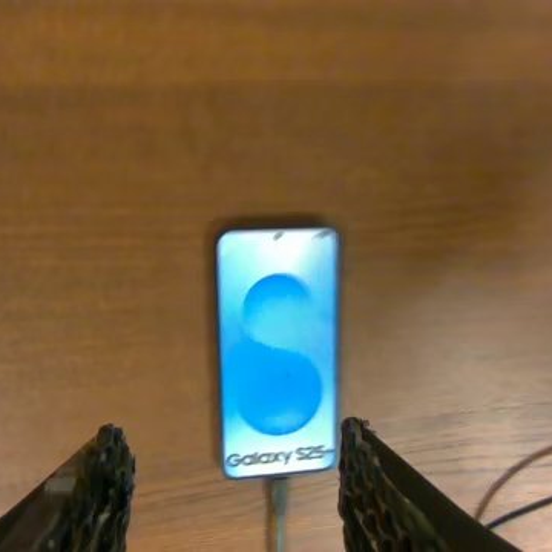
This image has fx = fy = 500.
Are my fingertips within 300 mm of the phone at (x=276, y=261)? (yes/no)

yes

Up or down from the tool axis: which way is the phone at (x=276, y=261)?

down

